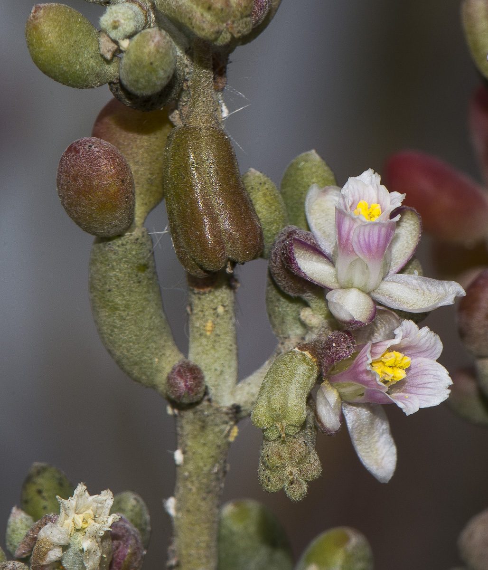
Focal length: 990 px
Query: Give the depth of the flower petal at (x=416, y=293) relative to the camera.
[1] 4.3 centimeters
[2] 6.2 centimeters
[3] 12.3 centimeters
[4] 8.7 centimeters
Result: 2
Query: Judging from the image, how far is the pair of white flowers at (x=361, y=301) from the flower petal at (x=416, y=293)? Measure in cm.
Result: 0.4 centimeters
Query: What distance is point (x=384, y=233) from the camera at?
[1] 6.1 centimeters
[2] 9.0 centimeters
Result: 1
